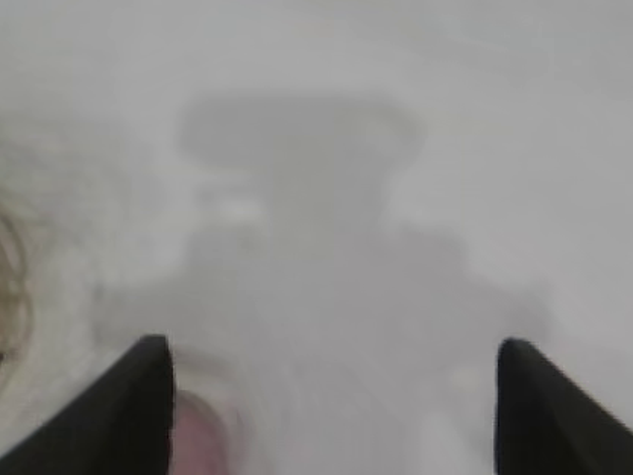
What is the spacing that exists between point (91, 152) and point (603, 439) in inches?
8.51

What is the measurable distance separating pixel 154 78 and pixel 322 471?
148mm

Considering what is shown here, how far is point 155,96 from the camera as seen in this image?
0.269 metres

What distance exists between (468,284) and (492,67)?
0.252 feet

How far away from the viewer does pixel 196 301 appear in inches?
10.66

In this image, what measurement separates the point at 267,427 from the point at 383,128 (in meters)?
0.111

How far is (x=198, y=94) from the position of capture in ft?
0.884

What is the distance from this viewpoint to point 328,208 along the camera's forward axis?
0.271 m

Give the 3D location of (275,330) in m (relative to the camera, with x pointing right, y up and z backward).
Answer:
(-0.014, -0.032, -0.271)

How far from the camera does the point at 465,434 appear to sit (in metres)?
0.274

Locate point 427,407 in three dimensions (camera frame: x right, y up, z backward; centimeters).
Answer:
(3.8, -5.9, -27.3)

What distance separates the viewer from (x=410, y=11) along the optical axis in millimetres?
270

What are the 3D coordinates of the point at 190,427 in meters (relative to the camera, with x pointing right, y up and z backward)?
(-0.041, -0.062, -0.261)

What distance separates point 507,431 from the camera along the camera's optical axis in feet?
0.374

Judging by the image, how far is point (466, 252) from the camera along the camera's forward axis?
271 millimetres

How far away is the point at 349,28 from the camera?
270 mm

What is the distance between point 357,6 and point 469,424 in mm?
151

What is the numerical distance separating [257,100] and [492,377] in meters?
0.126
